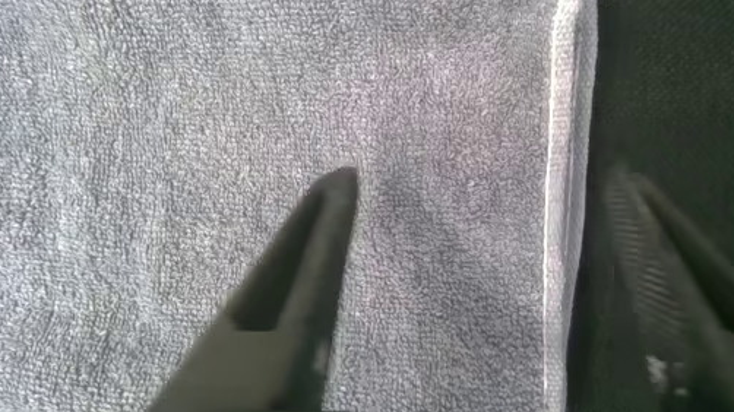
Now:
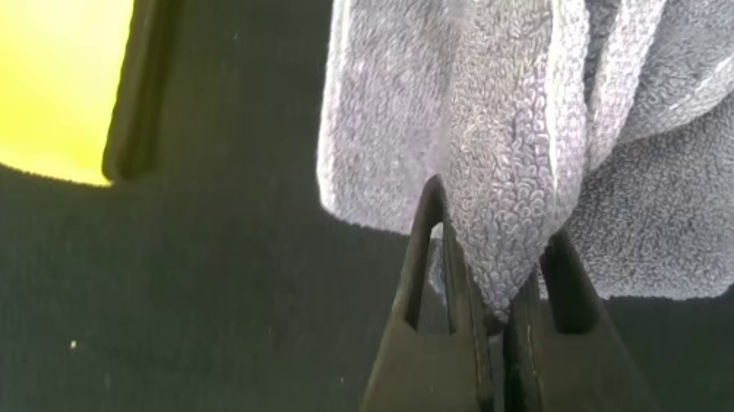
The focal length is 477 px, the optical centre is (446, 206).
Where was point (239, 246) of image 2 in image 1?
out of view
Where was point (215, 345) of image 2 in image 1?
out of view
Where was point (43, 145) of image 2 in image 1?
out of view
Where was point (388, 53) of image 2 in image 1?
out of view
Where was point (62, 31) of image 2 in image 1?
out of view
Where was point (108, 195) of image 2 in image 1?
out of view
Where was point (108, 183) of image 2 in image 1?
out of view
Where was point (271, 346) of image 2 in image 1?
out of view
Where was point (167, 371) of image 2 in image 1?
out of view
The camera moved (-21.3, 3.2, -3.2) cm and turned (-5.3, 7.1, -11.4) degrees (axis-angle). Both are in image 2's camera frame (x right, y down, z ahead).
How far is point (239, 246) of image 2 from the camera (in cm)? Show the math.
In image 1: out of view, so can't triangulate
Estimated depth ≈ 20.1 cm
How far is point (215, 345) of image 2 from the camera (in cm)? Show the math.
In image 1: out of view, so can't triangulate
Estimated depth ≈ 20.8 cm
